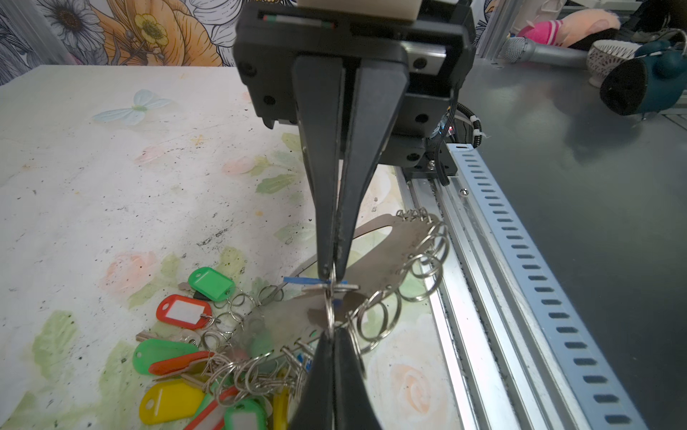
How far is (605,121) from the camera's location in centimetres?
40.9

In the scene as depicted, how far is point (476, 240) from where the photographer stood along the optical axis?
260 mm

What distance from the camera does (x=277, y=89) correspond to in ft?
0.37

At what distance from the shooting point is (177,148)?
0.35 meters

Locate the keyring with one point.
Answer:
[390, 257]

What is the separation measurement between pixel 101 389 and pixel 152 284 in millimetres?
75

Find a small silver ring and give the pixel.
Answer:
[330, 305]

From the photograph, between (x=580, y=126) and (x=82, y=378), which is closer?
(x=82, y=378)

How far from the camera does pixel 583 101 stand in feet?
1.48

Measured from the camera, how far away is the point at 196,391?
0.17 meters

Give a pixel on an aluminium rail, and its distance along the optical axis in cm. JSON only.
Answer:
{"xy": [483, 260], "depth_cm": 24.5}

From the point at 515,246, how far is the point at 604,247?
0.318ft

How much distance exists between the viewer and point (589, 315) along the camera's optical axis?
21.4 centimetres

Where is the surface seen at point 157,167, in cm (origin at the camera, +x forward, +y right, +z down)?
(32.3, -23.6, -4.8)

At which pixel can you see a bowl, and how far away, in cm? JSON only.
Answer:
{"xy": [609, 56], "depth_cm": 43.9}

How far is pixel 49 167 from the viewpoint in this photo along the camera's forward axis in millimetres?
320

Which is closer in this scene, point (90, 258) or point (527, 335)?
point (527, 335)

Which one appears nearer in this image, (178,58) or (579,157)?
(579,157)

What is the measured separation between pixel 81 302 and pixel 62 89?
471 millimetres

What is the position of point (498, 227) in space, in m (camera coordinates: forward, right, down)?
(0.272, 0.184, 0.021)

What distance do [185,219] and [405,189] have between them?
0.26m
